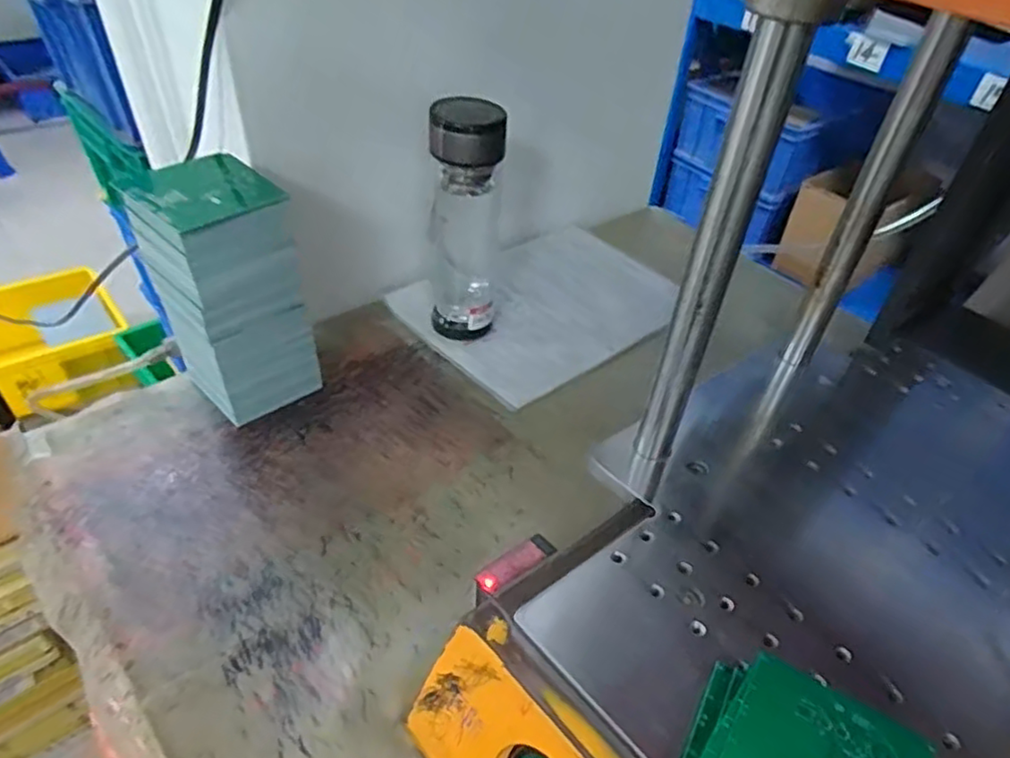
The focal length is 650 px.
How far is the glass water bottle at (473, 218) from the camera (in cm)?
60.5
